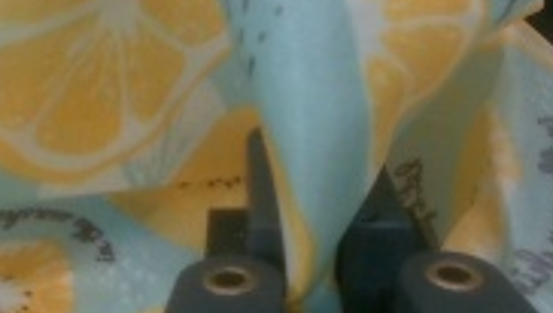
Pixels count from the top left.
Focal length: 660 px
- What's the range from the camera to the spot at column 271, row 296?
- around 0.069 m
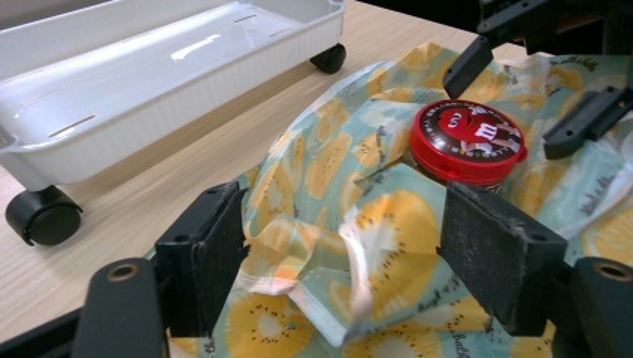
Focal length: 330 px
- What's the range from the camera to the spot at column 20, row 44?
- around 0.299 m
